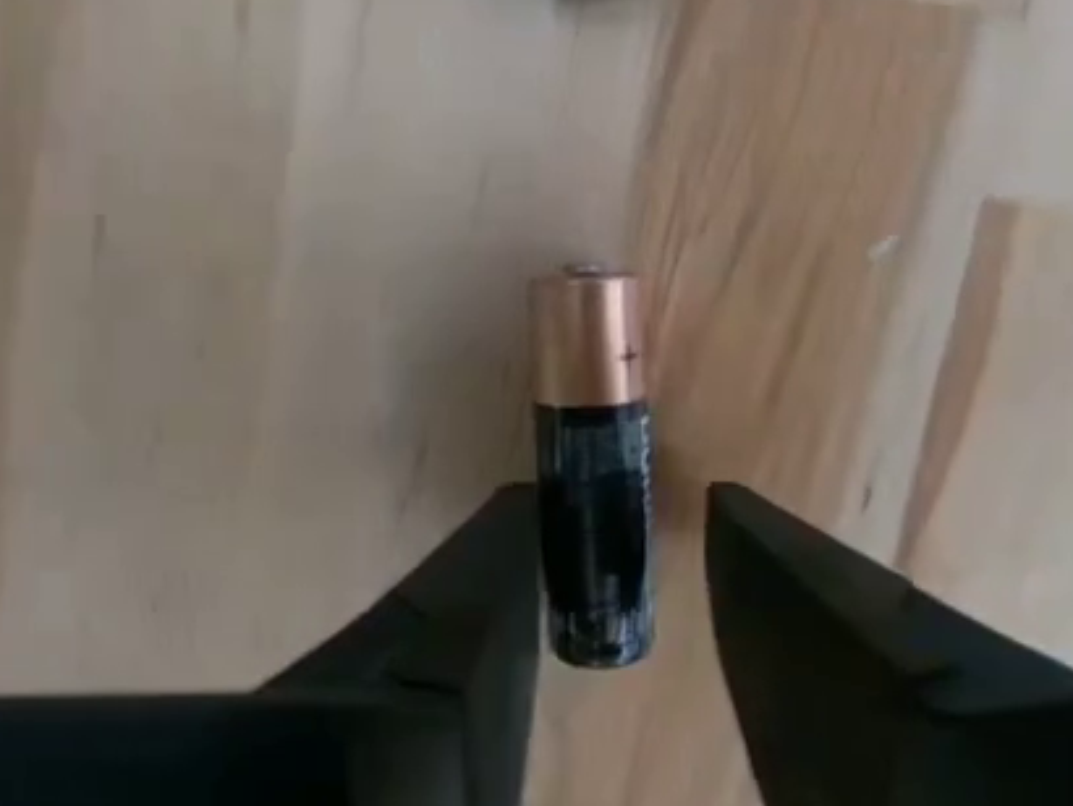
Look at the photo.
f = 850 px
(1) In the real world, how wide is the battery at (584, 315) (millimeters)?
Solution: 14 millimetres
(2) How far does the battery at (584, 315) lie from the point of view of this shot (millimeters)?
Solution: 99 millimetres
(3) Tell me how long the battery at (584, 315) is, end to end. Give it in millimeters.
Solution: 48 millimetres
